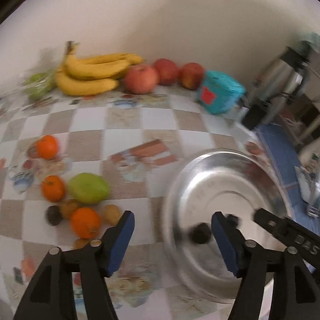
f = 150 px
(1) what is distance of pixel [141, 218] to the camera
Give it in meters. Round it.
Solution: I'd estimate 0.18 meters.
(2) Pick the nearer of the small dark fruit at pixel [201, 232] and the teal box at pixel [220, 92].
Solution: The closer one is the small dark fruit.
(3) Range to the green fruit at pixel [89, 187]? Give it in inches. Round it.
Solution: The camera is 6 inches from the green fruit at pixel [89, 187].
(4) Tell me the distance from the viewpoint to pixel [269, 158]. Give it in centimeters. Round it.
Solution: It's 30 centimeters away.
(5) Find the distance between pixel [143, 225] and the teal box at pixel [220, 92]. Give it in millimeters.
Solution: Just about 295 millimeters.
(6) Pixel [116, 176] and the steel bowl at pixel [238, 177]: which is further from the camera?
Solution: I think the steel bowl at pixel [238, 177].
